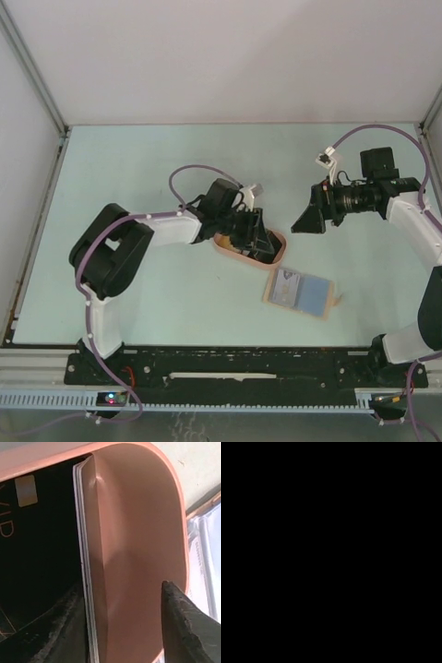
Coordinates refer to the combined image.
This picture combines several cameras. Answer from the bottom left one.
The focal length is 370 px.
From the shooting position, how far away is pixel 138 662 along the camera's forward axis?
0.17 metres

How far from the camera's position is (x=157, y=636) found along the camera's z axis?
0.563ft

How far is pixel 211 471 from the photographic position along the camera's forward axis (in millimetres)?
243

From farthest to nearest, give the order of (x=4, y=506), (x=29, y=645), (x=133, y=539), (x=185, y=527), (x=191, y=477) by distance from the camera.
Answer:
(x=191, y=477)
(x=133, y=539)
(x=185, y=527)
(x=4, y=506)
(x=29, y=645)

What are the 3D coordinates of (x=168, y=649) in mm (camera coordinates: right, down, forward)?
(17, 28, 105)

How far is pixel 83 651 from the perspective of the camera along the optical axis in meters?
0.11

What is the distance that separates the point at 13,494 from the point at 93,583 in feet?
0.14

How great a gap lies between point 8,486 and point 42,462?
0.108ft

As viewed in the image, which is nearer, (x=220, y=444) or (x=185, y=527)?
(x=185, y=527)

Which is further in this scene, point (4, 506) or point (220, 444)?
point (220, 444)

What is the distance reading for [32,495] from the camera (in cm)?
14.0

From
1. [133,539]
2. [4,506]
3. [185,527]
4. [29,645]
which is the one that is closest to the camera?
[29,645]

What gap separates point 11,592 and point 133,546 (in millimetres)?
66

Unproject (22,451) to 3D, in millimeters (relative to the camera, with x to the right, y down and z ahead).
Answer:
(-30, -35, 127)

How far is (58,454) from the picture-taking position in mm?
107

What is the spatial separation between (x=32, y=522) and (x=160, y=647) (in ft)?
0.26

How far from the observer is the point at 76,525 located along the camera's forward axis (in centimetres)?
15.7

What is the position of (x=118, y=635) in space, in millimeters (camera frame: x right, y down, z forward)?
(4, 40, 181)

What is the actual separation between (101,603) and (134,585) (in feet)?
0.09

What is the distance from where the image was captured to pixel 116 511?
0.582 ft

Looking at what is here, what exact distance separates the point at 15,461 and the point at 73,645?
0.183ft

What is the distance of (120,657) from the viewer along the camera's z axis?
0.555 ft

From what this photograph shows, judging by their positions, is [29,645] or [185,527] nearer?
[29,645]
